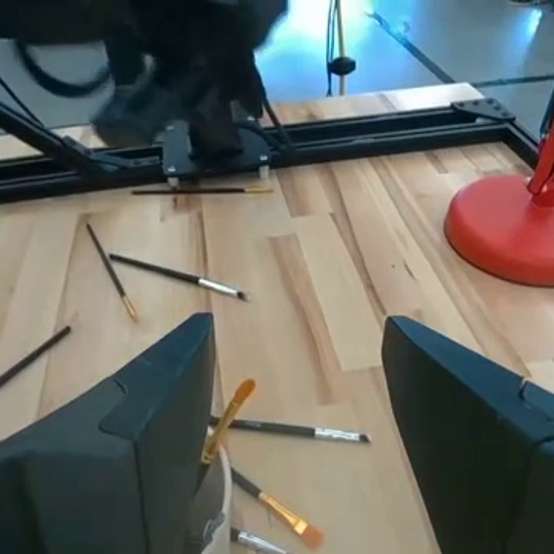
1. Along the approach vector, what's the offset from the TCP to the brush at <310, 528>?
129 millimetres.
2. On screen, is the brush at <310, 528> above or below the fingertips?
Below.
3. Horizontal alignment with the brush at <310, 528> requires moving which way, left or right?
Right.
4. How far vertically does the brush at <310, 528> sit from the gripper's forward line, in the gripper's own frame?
Down by 187 millimetres.
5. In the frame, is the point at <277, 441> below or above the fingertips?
Below.
